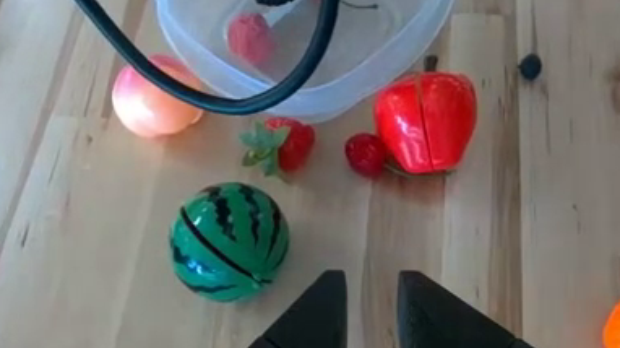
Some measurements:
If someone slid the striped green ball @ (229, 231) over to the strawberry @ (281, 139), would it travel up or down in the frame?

up

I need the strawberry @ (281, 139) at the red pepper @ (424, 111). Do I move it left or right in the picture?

right

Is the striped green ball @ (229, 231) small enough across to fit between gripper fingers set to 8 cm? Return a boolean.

true

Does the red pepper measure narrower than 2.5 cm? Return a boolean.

false

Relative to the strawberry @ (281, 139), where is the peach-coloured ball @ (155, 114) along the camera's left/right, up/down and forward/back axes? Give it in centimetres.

7.7 cm to the left, 1.6 cm up and 1.1 cm forward

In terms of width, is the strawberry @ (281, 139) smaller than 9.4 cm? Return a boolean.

true

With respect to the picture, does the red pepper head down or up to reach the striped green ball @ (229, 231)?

down

